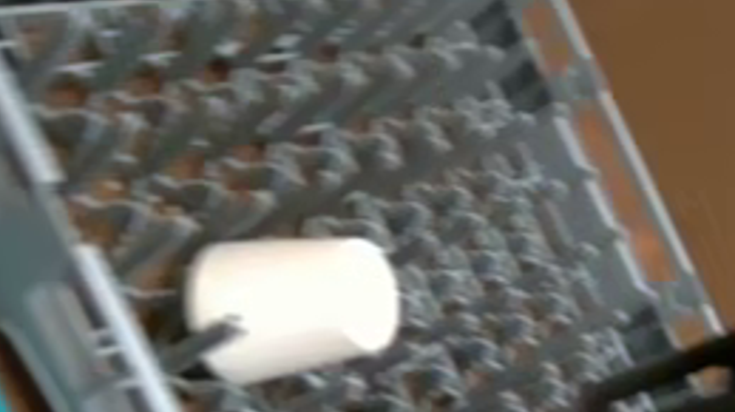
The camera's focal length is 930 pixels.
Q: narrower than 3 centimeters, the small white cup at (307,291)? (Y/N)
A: N
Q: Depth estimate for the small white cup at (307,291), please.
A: Roughly 44.4 centimeters.
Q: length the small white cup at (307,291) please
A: Roughly 10.6 centimeters at its longest.
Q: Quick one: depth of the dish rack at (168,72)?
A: Depth: 54.9 centimeters.
